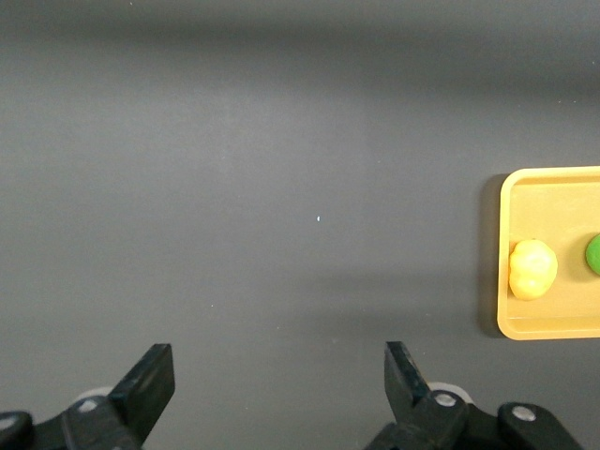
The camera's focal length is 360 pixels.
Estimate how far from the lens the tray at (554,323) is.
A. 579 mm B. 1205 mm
A
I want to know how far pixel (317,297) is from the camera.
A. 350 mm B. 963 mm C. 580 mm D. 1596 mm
C
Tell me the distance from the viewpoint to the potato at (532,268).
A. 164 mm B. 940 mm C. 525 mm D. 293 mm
C
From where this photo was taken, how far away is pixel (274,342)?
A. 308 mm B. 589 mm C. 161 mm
B
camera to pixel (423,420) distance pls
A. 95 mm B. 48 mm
A
